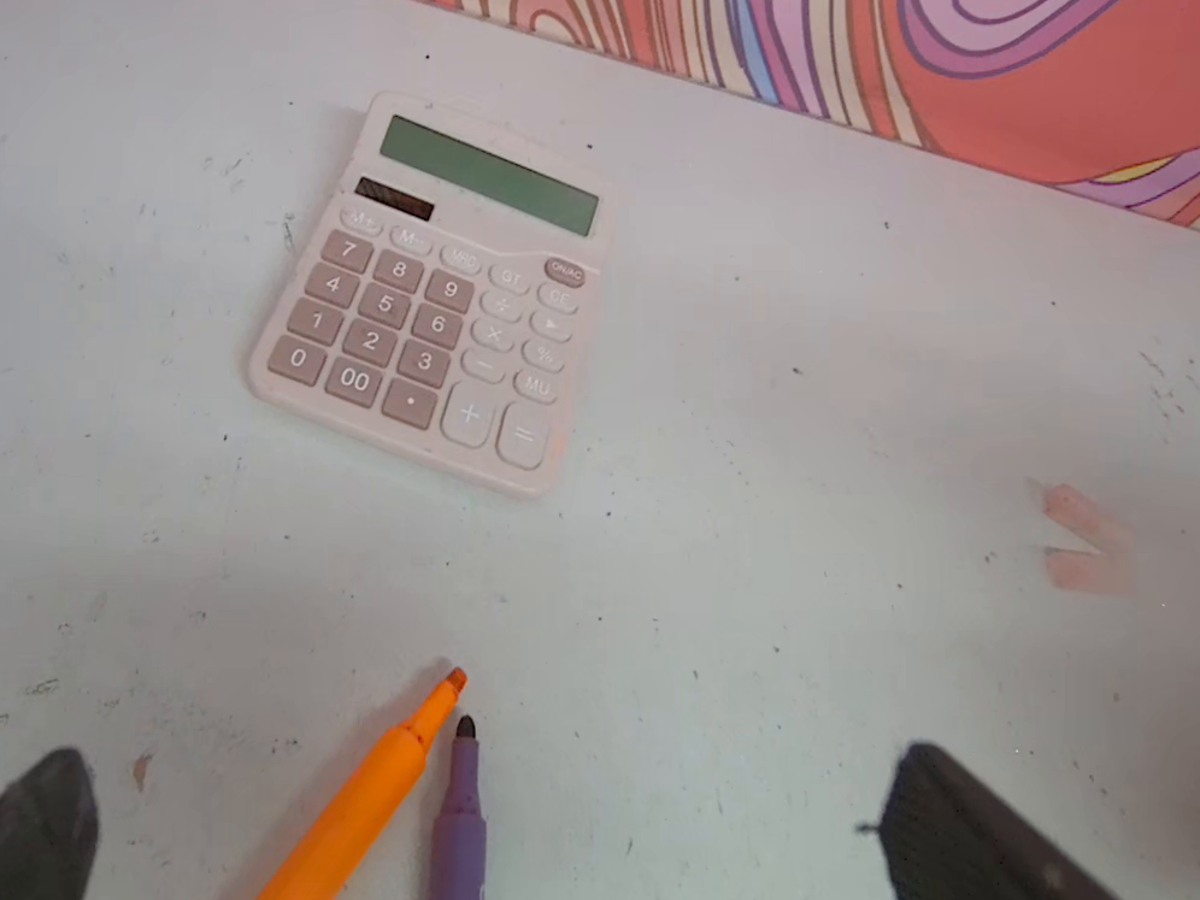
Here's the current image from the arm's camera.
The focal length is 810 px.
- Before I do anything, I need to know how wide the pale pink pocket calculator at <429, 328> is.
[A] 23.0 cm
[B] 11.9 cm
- B
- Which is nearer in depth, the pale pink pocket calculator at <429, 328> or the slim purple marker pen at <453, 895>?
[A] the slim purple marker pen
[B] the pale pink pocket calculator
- A
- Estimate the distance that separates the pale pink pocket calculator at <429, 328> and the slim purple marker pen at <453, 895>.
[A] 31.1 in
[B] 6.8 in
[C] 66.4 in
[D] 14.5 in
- B
